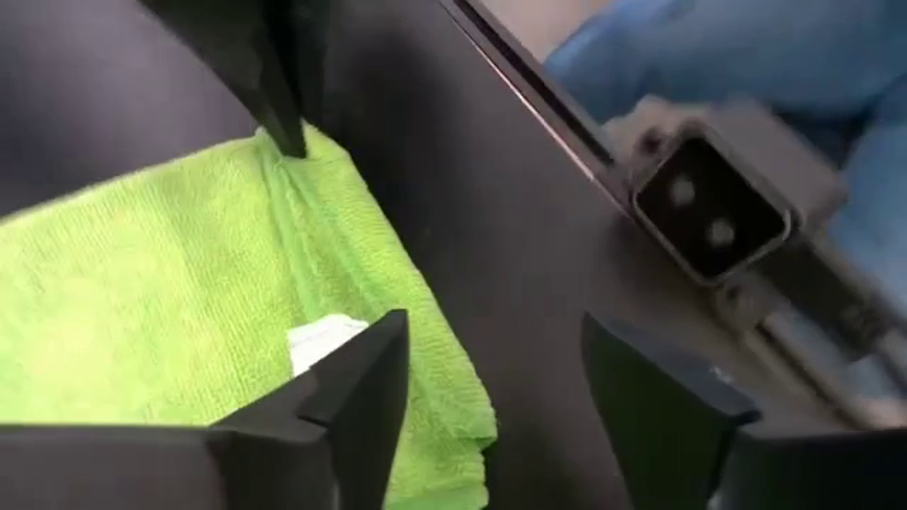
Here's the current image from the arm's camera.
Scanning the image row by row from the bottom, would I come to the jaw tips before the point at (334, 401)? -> no
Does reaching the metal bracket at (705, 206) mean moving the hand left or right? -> right
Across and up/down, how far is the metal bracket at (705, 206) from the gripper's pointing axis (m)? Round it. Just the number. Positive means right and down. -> [0.07, -0.02]
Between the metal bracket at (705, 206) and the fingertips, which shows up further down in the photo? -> the fingertips
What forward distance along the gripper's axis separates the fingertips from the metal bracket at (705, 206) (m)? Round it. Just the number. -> 0.04
